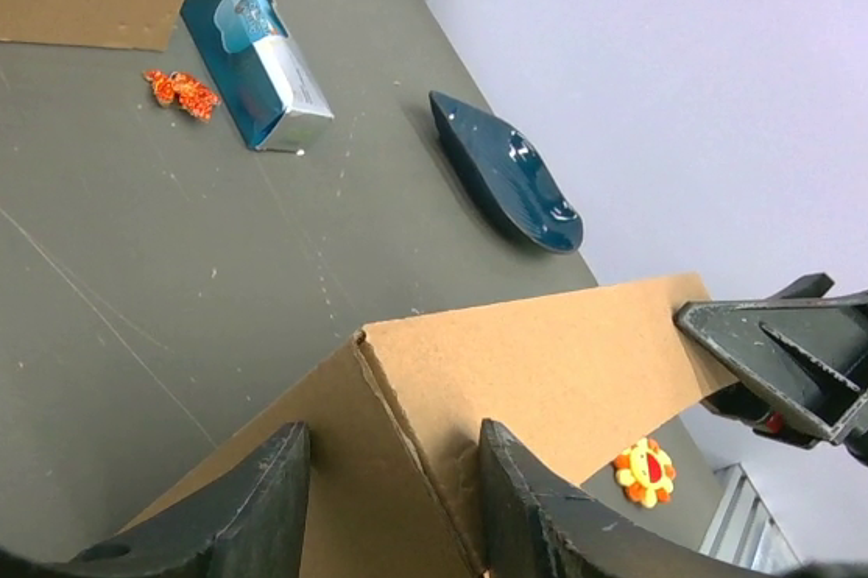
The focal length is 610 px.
1. Quick check: is the cardboard seen at column 49, row 14 left or right of the hand in the frame? Format: JSON
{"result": "left"}
2. Is the box seen at column 275, row 100 inside the sphere of radius 10 cm centered on the gripper fingertips? Format: JSON
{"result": false}
